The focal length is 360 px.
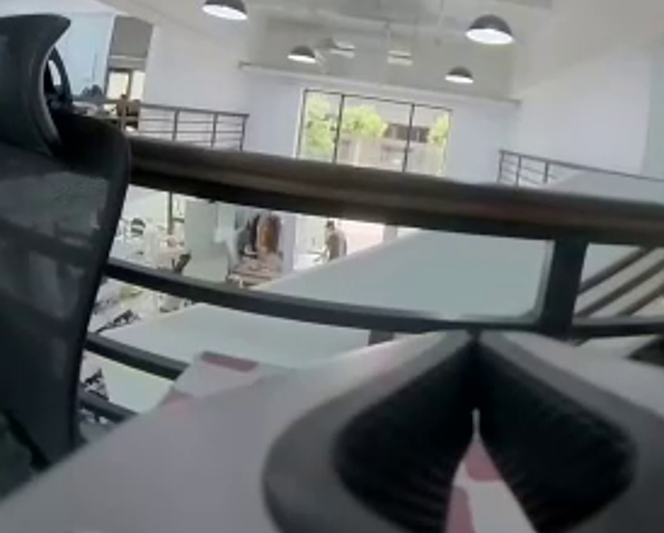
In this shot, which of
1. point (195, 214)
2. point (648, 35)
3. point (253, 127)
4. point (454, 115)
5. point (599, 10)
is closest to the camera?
point (648, 35)

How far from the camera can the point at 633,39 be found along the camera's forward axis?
80.83 inches

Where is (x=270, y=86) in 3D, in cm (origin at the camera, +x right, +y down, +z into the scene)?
(-121.6, -300.7, 602.8)

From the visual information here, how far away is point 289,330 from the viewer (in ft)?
6.77

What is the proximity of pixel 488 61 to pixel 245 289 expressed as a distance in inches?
235.00

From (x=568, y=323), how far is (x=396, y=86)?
576.9 cm

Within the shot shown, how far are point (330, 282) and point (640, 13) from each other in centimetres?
345.6

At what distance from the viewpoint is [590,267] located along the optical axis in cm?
191.5

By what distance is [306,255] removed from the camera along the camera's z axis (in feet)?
23.98

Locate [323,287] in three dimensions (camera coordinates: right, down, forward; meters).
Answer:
(-0.049, 0.117, 2.208)

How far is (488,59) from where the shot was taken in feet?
16.03

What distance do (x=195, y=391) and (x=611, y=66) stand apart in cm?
424.8

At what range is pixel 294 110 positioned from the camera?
6.06 meters

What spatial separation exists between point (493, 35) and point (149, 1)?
4.42m

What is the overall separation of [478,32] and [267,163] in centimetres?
351.1

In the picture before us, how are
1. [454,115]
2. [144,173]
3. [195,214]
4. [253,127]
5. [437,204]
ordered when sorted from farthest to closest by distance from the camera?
[195,214] > [253,127] > [454,115] > [144,173] > [437,204]

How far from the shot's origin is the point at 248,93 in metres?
6.14

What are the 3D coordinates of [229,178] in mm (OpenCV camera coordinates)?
(-152, -121, 543)

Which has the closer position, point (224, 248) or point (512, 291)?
point (512, 291)

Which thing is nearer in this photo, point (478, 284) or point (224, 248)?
point (478, 284)

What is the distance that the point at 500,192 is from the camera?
474mm

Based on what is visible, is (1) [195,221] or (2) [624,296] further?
(1) [195,221]

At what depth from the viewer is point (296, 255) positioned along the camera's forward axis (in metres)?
7.30
